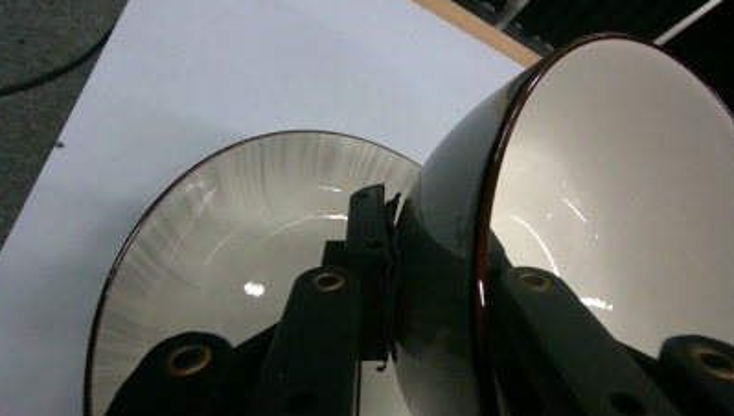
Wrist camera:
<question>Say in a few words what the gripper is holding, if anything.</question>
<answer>A dark bowl with a white inside</answer>
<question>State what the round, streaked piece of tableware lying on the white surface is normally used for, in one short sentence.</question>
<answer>It is normally used for serving or eating food.</answer>
<question>Depth ordering question: the bowl at pixel x=615, y=197 in front of point x=497, y=317 relative to the camera?</question>
<answer>No</answer>
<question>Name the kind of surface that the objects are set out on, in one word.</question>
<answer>Table</answer>
